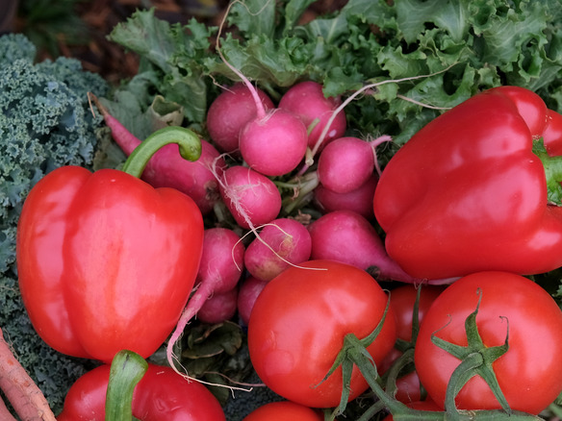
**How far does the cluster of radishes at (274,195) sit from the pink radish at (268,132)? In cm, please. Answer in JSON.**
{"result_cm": 3.5}

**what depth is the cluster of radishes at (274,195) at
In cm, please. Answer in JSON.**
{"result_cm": 44.7}

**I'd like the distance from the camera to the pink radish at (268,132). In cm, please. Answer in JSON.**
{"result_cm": 43.1}

